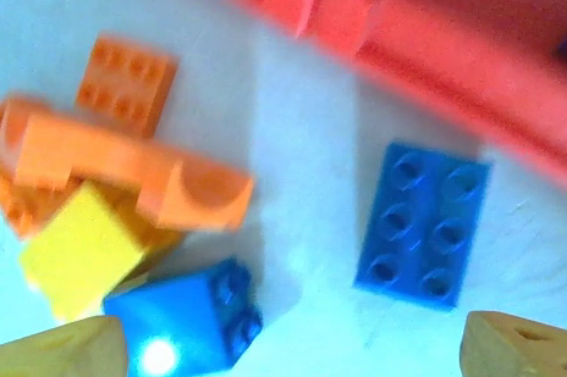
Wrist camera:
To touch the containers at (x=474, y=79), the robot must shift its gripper 1.9 inches to the right, 1.4 inches up and 2.2 inches forward.
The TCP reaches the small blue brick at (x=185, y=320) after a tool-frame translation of 1.3 inches to the left, 1.6 inches down and 1.8 inches forward.
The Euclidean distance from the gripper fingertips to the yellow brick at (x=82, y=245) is 3.8 inches.
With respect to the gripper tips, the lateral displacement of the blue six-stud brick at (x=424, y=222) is 1.6 inches to the right.
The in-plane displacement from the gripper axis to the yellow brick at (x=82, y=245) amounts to 2.7 inches to the left and 0.9 inches down.
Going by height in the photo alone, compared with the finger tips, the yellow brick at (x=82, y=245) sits higher.
